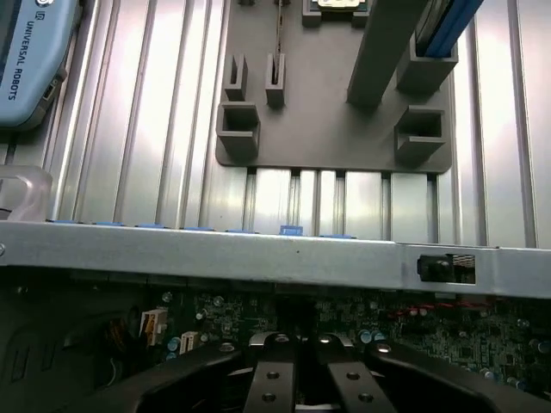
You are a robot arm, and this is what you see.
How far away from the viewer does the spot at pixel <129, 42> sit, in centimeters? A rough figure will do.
34 cm

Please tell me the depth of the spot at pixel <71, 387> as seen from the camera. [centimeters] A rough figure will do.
19 cm

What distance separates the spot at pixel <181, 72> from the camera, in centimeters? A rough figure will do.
33 cm

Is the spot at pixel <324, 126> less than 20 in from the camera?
yes

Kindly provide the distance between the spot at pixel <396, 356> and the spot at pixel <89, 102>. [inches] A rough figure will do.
14 in

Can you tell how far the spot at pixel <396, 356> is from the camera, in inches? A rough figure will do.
4 in

